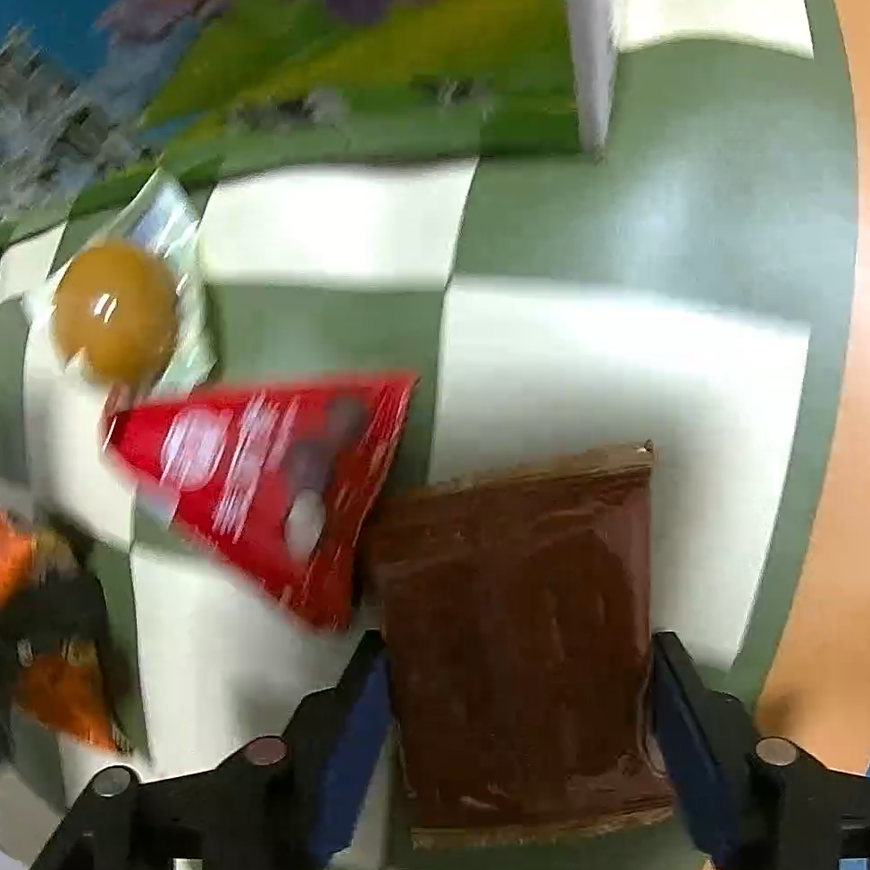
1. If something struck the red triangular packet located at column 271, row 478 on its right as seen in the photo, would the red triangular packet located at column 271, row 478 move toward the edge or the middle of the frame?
the edge
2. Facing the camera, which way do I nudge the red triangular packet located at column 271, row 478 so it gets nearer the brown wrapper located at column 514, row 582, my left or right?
left
